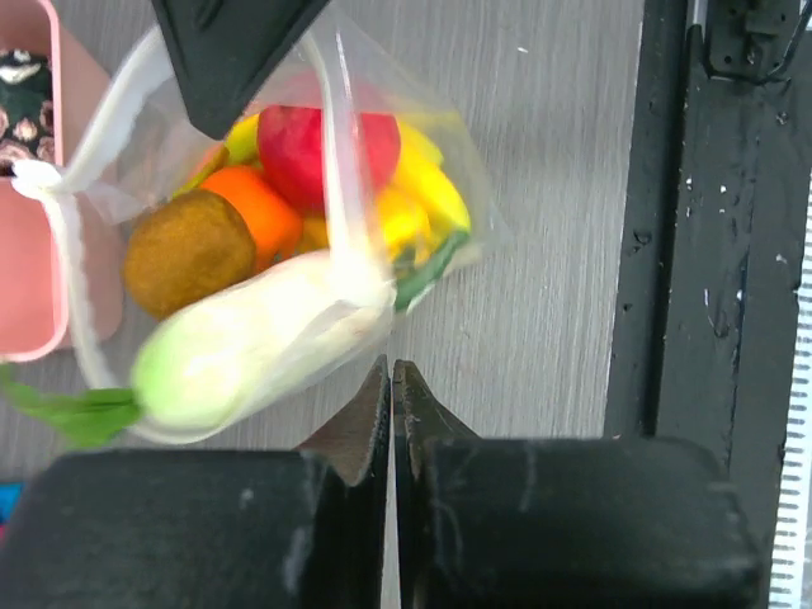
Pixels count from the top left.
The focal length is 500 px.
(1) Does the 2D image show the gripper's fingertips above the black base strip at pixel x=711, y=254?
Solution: no
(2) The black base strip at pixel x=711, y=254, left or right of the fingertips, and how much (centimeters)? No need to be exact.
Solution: 25 to the right
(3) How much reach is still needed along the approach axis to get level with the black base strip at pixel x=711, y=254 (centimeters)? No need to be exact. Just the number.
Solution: 20
